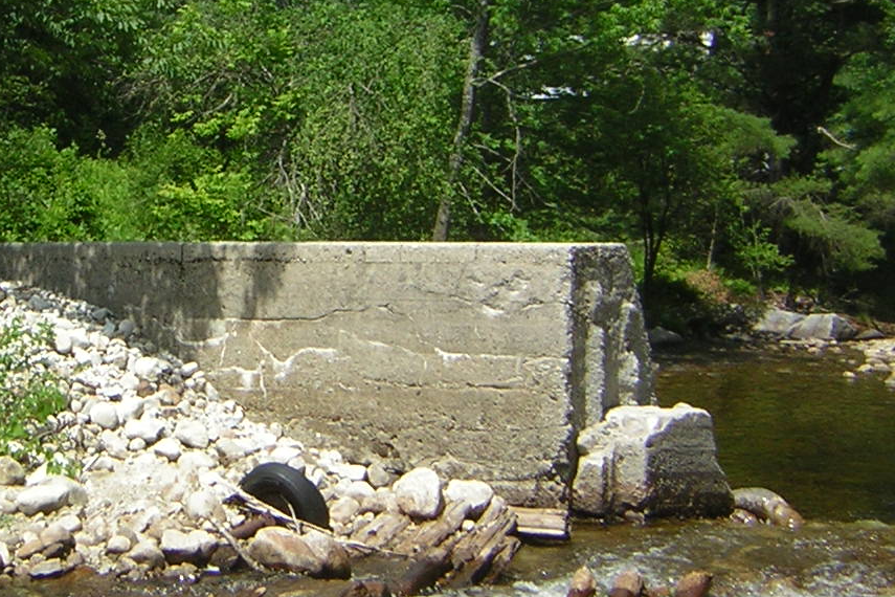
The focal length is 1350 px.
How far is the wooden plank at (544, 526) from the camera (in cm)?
759.4
